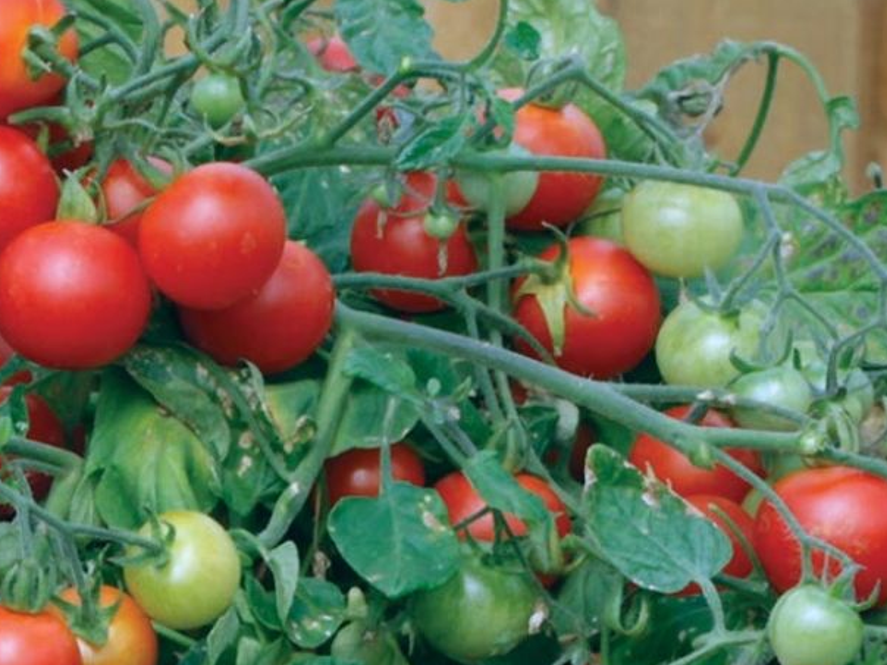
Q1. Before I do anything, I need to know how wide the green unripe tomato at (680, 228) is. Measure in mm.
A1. 25 millimetres

